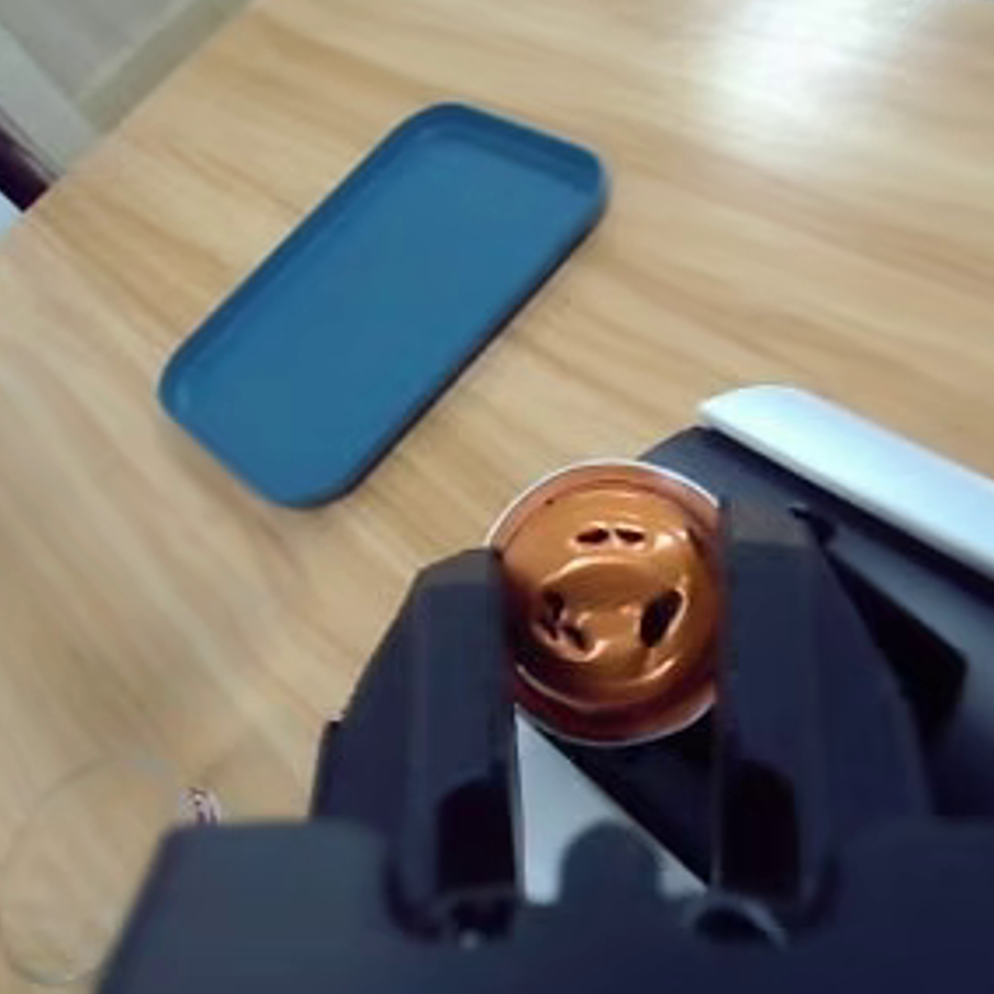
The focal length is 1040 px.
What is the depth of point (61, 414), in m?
0.59
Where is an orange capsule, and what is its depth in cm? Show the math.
Position in the image: (614, 596)
Edges: (607, 463), (607, 743)
Size in pixels = 743 - 463 = 280 px
True size ~ 3.1 cm
Distance = focal length * true size / size in pixels = 1040 * 3.1 / 280 = 11.5 cm
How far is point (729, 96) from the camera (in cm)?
52.2
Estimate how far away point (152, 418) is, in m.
0.56
